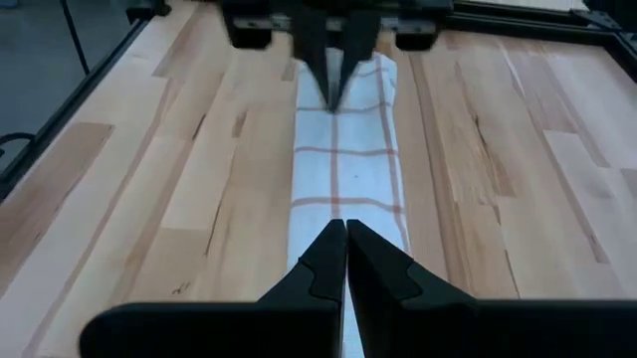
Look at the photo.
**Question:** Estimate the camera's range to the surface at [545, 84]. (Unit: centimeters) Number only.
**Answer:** 45.0

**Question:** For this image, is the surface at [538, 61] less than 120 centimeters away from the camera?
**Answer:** yes

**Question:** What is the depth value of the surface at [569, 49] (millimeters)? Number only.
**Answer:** 515

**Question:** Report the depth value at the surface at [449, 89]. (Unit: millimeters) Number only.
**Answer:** 427

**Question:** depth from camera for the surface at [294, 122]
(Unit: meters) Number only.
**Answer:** 0.367

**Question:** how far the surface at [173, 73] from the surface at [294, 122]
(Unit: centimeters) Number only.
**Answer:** 17.7

